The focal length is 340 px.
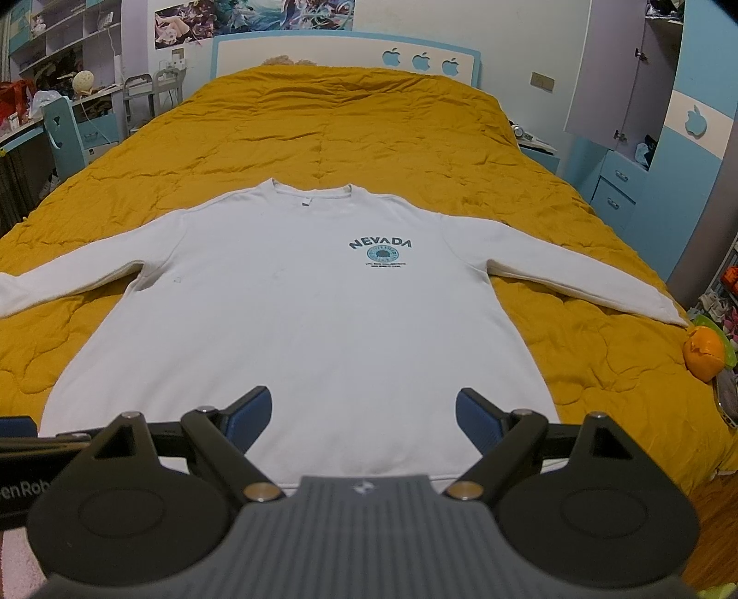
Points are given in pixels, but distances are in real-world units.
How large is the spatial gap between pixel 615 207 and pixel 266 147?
1.854m

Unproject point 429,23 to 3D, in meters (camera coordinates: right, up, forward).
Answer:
(0.347, 1.677, 1.471)

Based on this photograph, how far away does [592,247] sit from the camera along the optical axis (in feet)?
2.141

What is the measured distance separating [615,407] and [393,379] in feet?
0.879

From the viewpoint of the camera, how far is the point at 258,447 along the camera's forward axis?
0.859 feet

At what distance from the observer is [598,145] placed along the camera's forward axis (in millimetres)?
1638

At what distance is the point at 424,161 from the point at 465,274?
0.557 m

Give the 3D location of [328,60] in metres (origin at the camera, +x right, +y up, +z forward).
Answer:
(-0.241, 1.477, 1.629)

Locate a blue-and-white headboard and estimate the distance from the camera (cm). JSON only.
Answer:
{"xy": [346, 51], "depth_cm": 159.3}

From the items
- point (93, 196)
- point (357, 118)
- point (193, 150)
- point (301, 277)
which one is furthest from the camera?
point (357, 118)

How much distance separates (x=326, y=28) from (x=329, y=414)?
215.0cm

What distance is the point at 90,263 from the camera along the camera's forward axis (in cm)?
42.0

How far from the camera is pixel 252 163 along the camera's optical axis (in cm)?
83.3

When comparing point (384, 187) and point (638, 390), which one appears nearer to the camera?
point (638, 390)

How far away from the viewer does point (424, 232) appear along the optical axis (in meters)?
0.593

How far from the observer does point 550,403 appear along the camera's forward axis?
0.307 meters

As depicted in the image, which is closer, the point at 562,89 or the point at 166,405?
the point at 166,405

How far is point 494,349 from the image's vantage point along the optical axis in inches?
14.84
